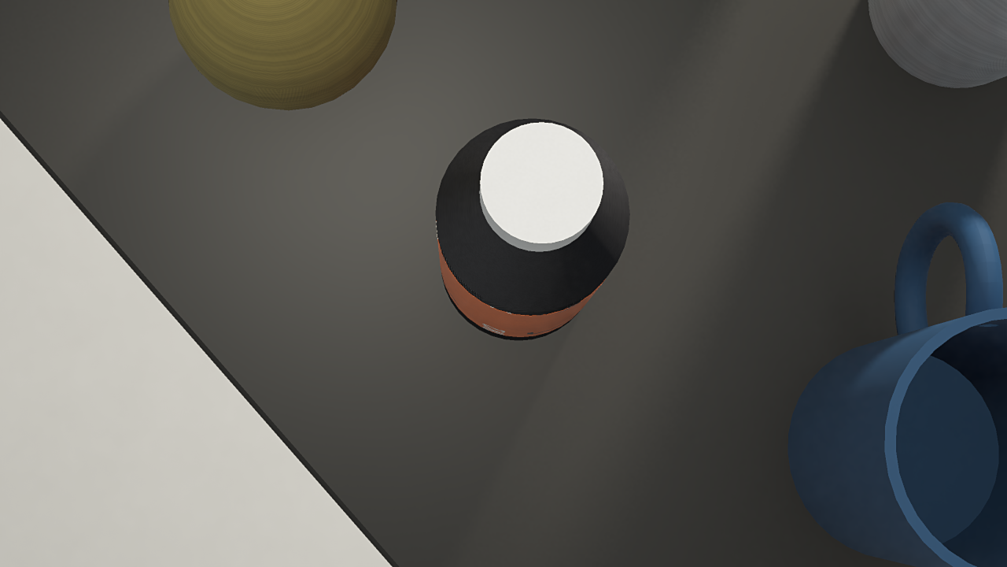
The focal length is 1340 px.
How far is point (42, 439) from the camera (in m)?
1.32
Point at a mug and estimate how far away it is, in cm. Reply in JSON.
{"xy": [931, 420], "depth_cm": 45.6}
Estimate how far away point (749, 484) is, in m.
0.46
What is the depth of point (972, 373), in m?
0.45
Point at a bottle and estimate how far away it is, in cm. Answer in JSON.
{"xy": [529, 227], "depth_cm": 32.6}
